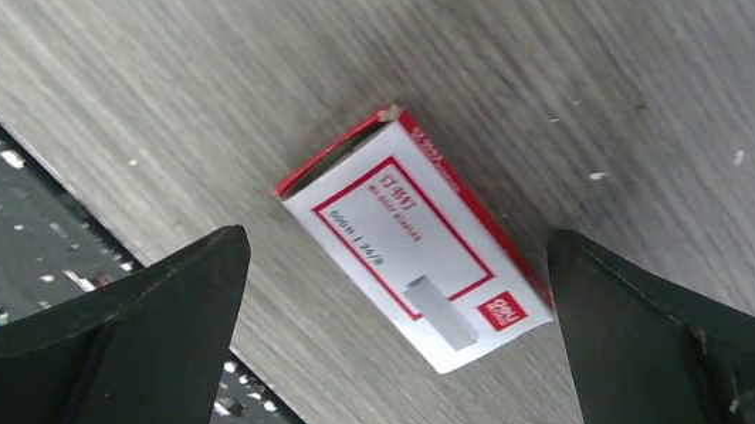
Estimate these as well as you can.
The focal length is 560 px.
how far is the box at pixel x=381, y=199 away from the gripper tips My estimate: 1.5 centimeters.
